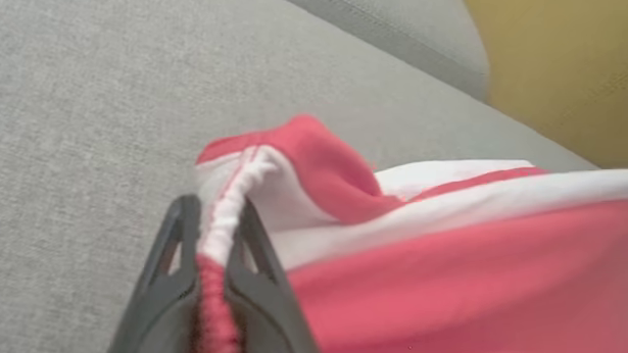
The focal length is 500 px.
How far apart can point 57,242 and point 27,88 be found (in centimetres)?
6.4

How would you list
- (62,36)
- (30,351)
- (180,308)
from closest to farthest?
(180,308)
(30,351)
(62,36)

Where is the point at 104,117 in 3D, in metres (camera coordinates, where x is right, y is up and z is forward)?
(-0.079, 0.022, 0.178)

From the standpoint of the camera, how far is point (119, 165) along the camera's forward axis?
170 mm

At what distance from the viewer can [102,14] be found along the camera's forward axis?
0.215m

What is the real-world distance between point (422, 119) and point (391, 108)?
2.9 centimetres

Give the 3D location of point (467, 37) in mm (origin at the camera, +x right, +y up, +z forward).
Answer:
(189, 177, 674)

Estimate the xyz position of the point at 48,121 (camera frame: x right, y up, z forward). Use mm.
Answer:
(-93, 20, 163)

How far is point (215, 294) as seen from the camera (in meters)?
0.079

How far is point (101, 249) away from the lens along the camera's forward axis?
148mm

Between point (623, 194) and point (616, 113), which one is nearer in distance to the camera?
point (623, 194)

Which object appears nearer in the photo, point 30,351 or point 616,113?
point 30,351

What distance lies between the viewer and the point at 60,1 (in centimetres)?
20.5

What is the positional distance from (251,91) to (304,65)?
0.062m

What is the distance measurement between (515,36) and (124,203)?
0.695 m

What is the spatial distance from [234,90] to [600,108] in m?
0.563

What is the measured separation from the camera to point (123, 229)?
15.7 centimetres

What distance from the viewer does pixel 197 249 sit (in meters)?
0.084

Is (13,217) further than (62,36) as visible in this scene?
No

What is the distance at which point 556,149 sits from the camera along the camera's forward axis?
500 mm

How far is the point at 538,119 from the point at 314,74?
485 mm

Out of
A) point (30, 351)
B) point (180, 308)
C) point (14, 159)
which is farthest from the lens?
point (14, 159)

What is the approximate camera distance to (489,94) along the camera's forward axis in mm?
743
